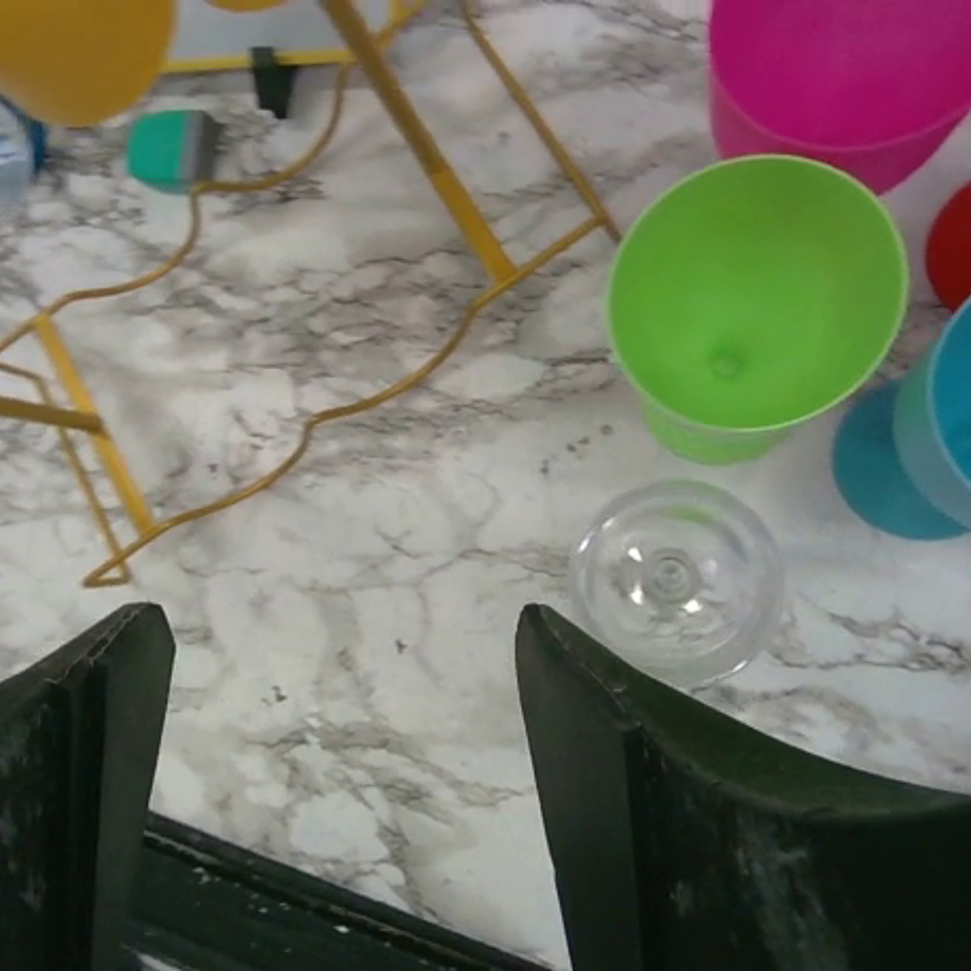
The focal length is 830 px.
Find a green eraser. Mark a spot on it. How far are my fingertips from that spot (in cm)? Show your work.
Where the fingertips would meet: at (338, 624), depth ~ 14.9 cm
Green eraser: at (174, 143), depth ~ 48.4 cm
Ahead = object depth - fingertip depth = 48.4 - 14.9 = 33.5 cm
Right of the fingertips ~ -10.9 cm
Down from the fingertips ~ -23.7 cm
Straight-line distance = sqrt(ahead**2 + right**2 + down**2) = sqrt(33.5**2 + (-10.9)**2 + (-23.7)**2) = 42.5 cm
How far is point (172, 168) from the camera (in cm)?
48.4
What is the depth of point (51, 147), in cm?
54.1
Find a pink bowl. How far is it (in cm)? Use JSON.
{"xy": [857, 85], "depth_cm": 26.6}
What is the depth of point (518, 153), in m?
0.44
